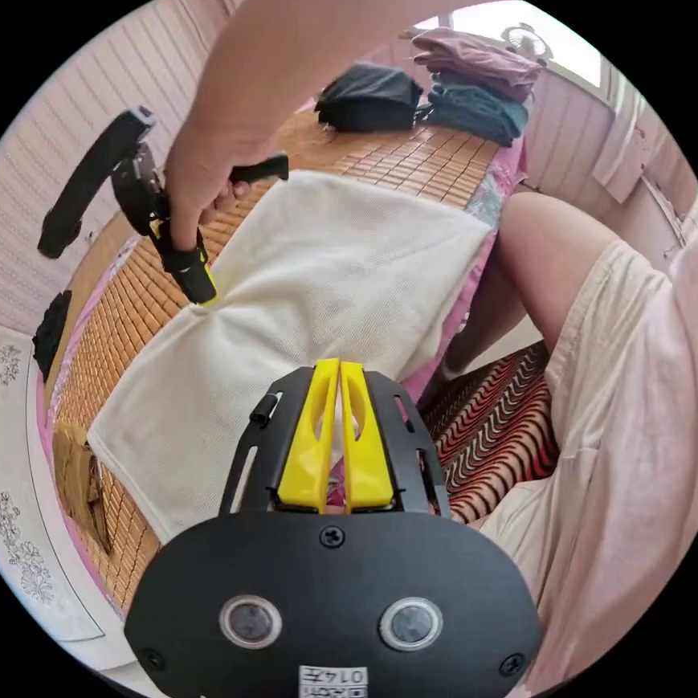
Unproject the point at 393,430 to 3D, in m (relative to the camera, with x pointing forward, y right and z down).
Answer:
(0.081, 0.017, 0.031)

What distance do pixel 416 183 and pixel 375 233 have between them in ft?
0.684

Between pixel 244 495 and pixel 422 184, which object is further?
pixel 422 184

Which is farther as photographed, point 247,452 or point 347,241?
point 347,241

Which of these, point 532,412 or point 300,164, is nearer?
point 532,412

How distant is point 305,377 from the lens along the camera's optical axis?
0.347 ft

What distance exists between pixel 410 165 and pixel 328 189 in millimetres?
239

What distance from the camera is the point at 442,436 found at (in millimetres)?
344

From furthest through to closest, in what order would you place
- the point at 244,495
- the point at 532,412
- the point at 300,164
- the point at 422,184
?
the point at 300,164 > the point at 422,184 > the point at 532,412 > the point at 244,495

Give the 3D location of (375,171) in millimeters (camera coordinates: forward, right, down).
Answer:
(357, 53, -340)

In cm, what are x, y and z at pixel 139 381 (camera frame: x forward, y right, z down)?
(20.0, -25.4, 3.7)

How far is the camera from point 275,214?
0.246 m

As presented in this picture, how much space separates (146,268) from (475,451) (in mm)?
755

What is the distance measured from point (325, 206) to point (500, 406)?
0.342 metres

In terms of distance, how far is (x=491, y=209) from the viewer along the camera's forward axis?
11.24 inches

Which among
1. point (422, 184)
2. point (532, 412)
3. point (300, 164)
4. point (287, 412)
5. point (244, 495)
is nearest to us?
point (244, 495)

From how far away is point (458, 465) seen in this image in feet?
0.802

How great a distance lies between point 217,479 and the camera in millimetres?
165

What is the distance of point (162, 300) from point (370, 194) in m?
0.407

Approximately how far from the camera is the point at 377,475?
65 mm

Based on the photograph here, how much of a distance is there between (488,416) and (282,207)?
0.385m

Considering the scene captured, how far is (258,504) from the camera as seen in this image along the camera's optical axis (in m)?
0.053

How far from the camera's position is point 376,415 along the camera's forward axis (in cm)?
8.8
